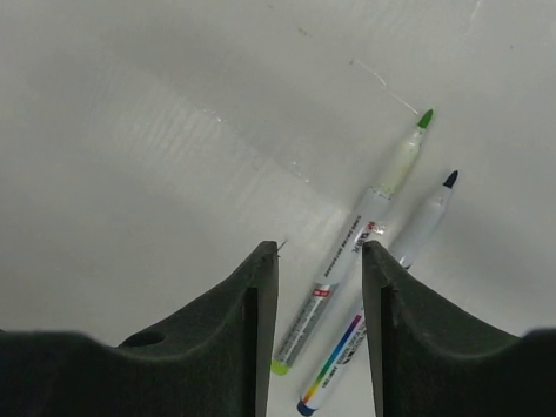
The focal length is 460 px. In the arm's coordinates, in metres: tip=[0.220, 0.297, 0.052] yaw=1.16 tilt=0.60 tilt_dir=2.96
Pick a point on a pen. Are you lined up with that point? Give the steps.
Pen: at (374, 206)
Where the gripper would land if lowered straight down: (335, 209)
Error right in the picture ≈ 0.016 m
Error up in the picture ≈ 0.003 m
Picture right, in the arm's axes = (cos(yaw), sin(yaw)) = (cos(1.16), sin(1.16)) = (0.399, 0.917)
Picture up, in the arm's axes = (-sin(yaw), cos(yaw)) = (-0.917, 0.399)
Move = error right · picture right + error up · picture up = 0.016 · (0.399, 0.917) + 0.003 · (-0.917, 0.399) = (0.004, 0.016) m
New position = tip + move = (0.220, 0.297) + (0.004, 0.016) = (0.224, 0.313) m
Distance to move = √(0.004² + 0.016²) = 0.016 m
Lined up (within 0.02 m)? 0.016 < 0.02, so yes
